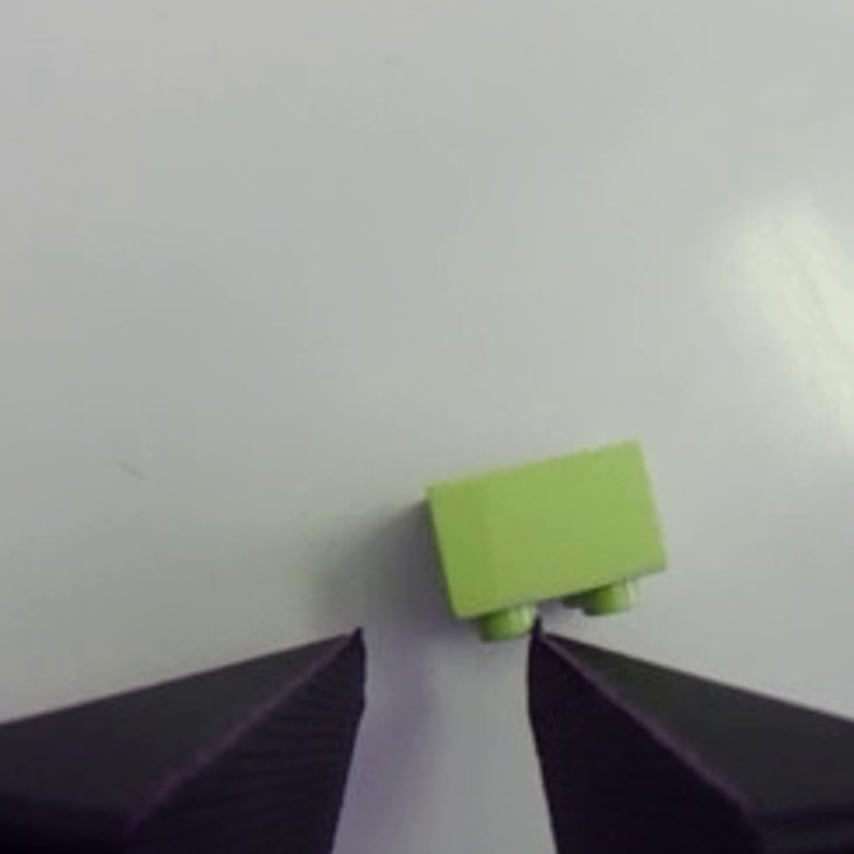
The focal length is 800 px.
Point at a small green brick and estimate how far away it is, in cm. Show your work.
Position in the image: (551, 530)
Edges: (441, 568), (657, 520)
Apparent size = √((657 − 441)² + (568 − 520)²) = 221 px
Real size ≈ 3.1 cm
Depth = focal length × real size / apparent size = 800 × 3.1 / 221 = 11.2 cm
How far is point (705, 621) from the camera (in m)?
0.138
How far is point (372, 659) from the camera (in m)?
0.136
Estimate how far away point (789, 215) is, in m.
0.150
